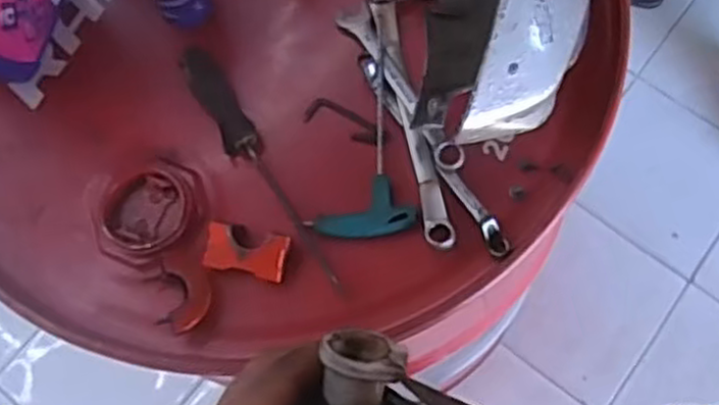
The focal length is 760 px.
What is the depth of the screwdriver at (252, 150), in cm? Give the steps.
Edge pixels: (200, 47), (335, 289)
Actual span parallel to the image plane ≈ 20.6 cm
Span in pixels = √((335 − 200)² + (289 − 47)²) = 277 px
Depth = focal length × actual span / span in pixels = 760 × 20.6 / 277 = 56.5 cm
